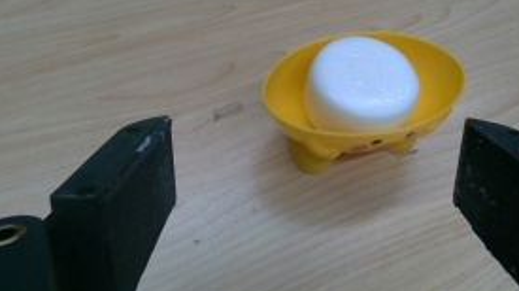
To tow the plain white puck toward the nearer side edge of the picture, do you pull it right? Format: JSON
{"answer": "yes"}
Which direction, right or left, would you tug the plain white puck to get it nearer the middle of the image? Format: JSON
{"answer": "left"}
